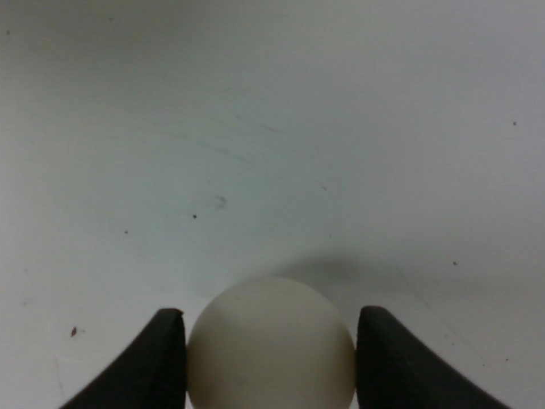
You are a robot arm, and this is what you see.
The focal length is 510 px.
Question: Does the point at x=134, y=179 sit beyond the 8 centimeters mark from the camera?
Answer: Yes.

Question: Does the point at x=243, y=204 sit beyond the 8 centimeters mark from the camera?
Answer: Yes.

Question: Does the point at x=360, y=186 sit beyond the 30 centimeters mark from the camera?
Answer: No.

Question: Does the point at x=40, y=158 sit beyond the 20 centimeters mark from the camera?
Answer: No.

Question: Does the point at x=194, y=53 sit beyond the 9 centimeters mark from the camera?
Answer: Yes.

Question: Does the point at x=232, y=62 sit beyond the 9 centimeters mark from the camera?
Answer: Yes.

